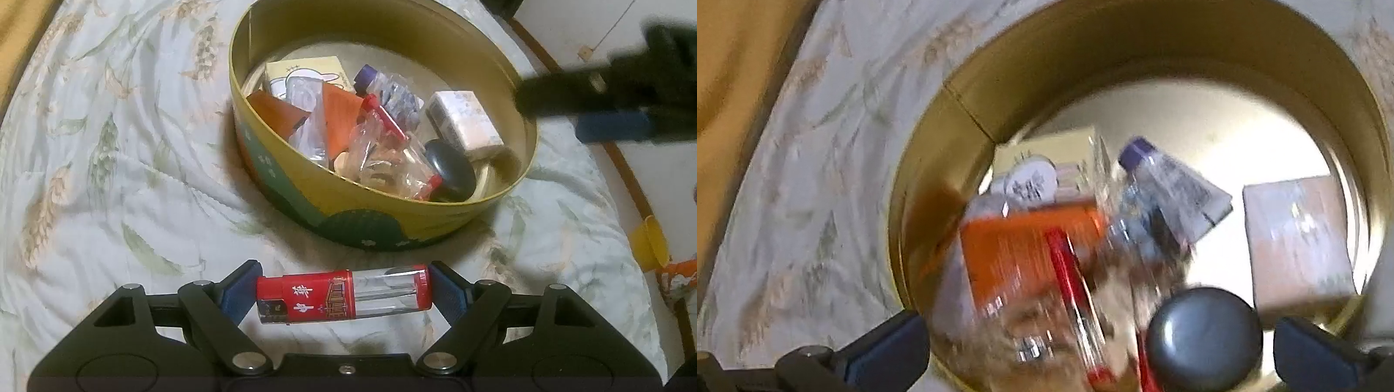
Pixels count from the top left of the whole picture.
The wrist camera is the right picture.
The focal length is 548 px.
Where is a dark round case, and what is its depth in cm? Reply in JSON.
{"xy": [1204, 339], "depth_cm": 25.7}
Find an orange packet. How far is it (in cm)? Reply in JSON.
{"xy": [1010, 255], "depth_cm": 27.4}
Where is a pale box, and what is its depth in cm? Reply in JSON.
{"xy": [1299, 245], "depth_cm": 26.4}
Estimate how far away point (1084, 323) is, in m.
0.25
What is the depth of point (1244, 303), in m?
0.27
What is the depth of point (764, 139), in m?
0.45
